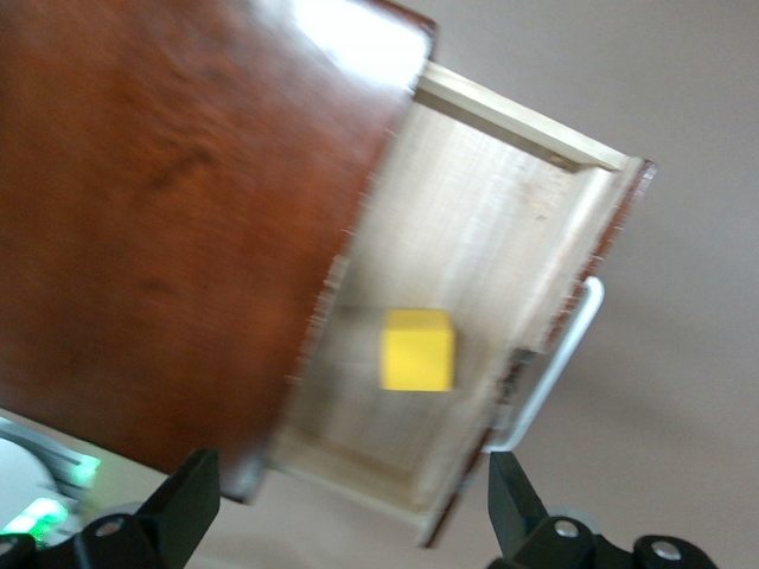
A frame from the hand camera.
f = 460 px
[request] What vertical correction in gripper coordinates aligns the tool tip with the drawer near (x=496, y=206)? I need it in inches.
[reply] 4.3 in up.
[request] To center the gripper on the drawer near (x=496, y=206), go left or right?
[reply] Right.
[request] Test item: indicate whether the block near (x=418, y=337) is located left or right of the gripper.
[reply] Right.
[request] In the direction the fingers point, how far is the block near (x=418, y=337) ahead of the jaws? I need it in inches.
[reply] 6.7 in.
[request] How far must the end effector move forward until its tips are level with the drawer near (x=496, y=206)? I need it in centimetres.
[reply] 20.1 cm.
